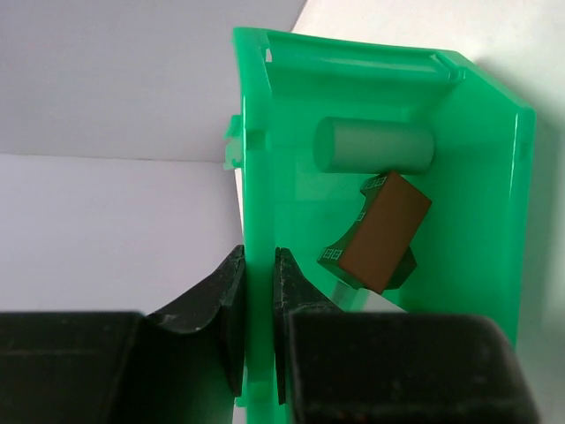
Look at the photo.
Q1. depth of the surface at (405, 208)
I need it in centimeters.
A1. 19.3

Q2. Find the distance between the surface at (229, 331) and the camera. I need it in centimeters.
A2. 8.1

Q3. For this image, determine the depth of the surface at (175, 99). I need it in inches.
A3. 20.3

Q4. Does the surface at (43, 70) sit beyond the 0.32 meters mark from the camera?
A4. Yes.

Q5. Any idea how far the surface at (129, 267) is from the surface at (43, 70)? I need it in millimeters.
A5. 311

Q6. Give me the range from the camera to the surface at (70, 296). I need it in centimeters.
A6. 53.5

